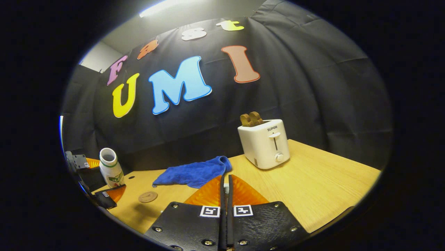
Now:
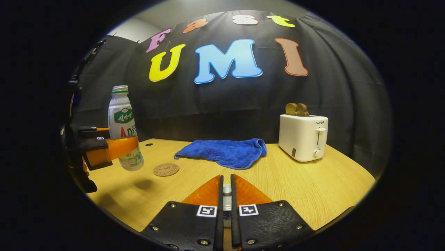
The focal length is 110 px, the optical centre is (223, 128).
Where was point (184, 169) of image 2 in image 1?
[161, 194]
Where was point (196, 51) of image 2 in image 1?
[150, 79]
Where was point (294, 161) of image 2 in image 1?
[259, 170]
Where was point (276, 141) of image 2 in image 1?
[242, 152]
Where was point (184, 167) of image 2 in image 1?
[161, 193]
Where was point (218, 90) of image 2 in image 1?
[175, 117]
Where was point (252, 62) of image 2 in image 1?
[201, 80]
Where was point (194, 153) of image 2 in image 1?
[167, 180]
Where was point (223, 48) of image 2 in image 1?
[173, 72]
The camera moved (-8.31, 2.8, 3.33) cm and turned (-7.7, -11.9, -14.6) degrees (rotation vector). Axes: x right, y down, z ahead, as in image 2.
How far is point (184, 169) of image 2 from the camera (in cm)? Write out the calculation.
In image 1: (161, 194)
Lens distortion: too large to triangulate
Estimated depth ≈ 31.2 cm
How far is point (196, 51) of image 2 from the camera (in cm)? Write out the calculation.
In image 1: (150, 79)
Lens distortion: too large to triangulate
Estimated depth ≈ 51.5 cm
